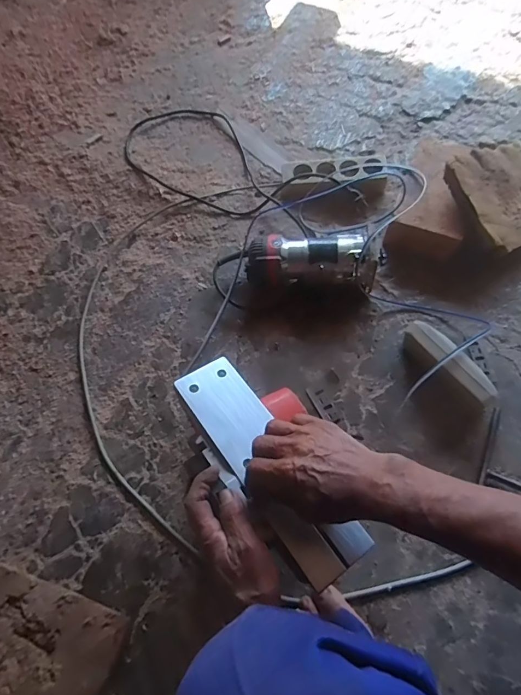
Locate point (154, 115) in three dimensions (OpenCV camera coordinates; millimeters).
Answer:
(-238, -523, 950)

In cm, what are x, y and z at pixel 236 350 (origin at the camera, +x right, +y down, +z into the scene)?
(-3.8, 0.5, 68.8)

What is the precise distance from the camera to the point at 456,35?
3.330 ft

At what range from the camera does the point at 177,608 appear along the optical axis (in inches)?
21.35

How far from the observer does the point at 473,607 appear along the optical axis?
519 millimetres

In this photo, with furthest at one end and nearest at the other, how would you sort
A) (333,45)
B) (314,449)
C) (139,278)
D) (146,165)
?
(333,45), (146,165), (139,278), (314,449)

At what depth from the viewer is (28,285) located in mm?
769

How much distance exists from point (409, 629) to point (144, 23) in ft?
4.58

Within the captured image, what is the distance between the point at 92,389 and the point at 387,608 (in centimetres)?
51.6

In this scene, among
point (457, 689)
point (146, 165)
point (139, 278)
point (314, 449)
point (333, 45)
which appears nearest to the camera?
point (314, 449)

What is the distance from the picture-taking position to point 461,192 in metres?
0.67

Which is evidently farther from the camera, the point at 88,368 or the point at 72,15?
the point at 72,15

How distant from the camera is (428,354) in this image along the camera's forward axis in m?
0.61

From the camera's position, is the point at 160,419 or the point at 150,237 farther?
the point at 150,237

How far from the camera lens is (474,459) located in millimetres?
593

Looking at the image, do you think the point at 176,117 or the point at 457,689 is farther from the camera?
the point at 176,117

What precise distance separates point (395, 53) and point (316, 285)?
0.71m

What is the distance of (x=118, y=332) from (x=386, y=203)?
54.3 centimetres

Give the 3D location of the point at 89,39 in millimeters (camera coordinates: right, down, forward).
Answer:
(-424, -764, 1046)

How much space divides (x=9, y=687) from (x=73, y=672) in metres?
0.08

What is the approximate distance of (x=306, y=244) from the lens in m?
0.68

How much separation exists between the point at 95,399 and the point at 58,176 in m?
0.51

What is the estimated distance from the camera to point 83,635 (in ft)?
1.68
